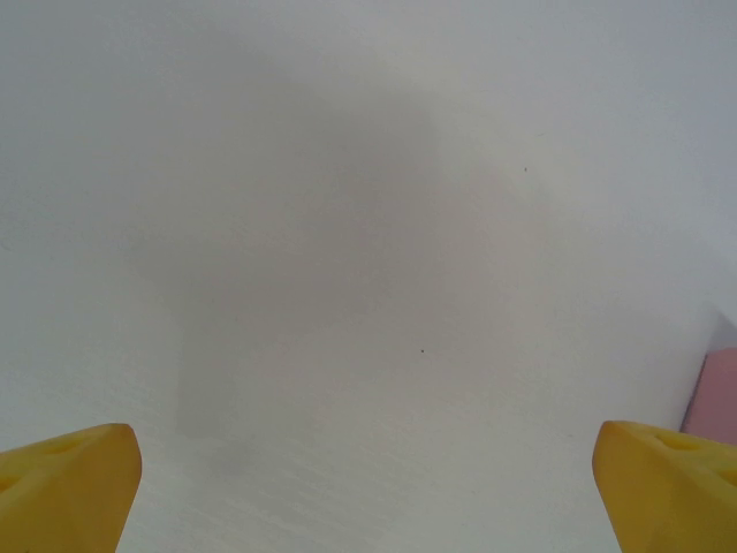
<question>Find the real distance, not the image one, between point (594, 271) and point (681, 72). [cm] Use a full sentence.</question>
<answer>The distance of point (594, 271) from point (681, 72) is about 19.5 centimetres.</answer>
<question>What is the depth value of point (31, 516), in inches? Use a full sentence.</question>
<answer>Looking through the camera, point (31, 516) is about 2.6 inches away.</answer>
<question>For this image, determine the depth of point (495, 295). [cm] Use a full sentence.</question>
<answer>Point (495, 295) appears at a camera distance of 23.5 centimetres.</answer>
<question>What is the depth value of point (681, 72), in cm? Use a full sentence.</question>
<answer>The range from the camera to point (681, 72) is 33.4 centimetres.</answer>
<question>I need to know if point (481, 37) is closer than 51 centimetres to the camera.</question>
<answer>yes</answer>
